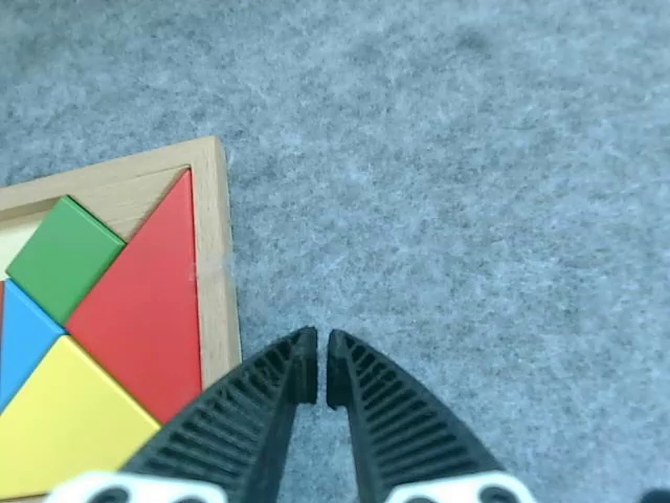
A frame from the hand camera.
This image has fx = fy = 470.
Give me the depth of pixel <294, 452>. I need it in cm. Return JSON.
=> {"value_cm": 14.5}
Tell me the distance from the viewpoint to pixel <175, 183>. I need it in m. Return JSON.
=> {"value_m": 0.169}
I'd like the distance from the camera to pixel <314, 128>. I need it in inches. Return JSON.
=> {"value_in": 6.8}
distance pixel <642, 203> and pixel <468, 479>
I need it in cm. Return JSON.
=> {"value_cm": 10.8}
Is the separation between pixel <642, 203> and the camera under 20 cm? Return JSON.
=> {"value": true}
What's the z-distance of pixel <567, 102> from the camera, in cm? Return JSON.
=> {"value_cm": 15.6}
